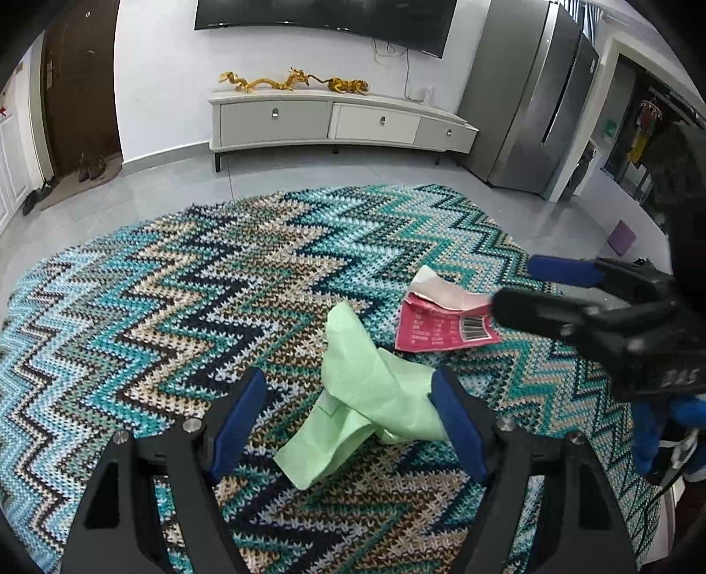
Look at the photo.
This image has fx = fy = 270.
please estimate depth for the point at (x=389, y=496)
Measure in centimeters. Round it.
11 cm
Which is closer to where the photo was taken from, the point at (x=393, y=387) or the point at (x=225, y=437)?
the point at (x=225, y=437)
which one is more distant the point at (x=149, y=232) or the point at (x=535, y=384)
the point at (x=149, y=232)
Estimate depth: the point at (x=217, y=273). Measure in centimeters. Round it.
18 cm
